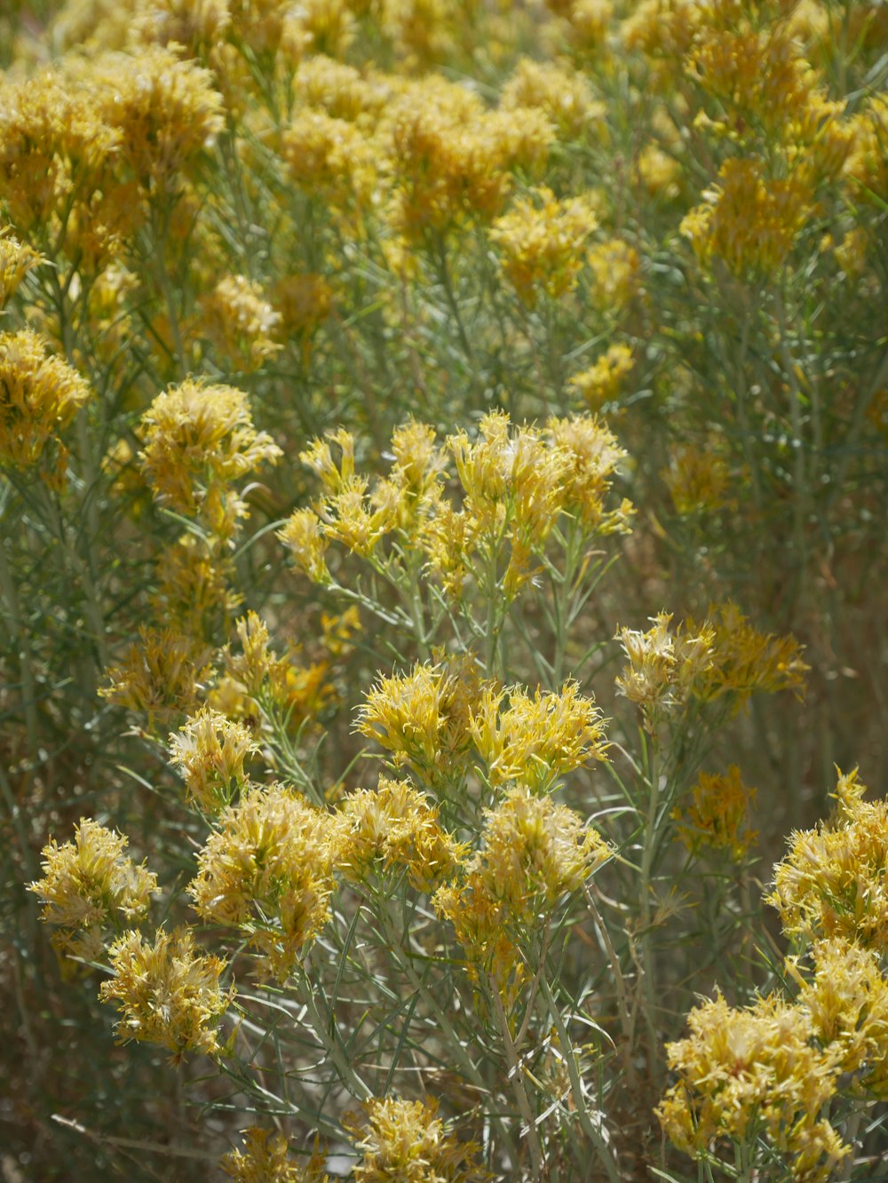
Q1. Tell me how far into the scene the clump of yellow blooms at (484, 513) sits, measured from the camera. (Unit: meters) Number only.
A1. 0.444

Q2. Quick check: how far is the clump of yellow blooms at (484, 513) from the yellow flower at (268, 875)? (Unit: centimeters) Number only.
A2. 11.2

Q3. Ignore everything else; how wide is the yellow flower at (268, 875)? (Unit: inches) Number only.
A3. 1.2

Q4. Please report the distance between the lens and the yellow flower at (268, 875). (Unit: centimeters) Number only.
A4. 39.8

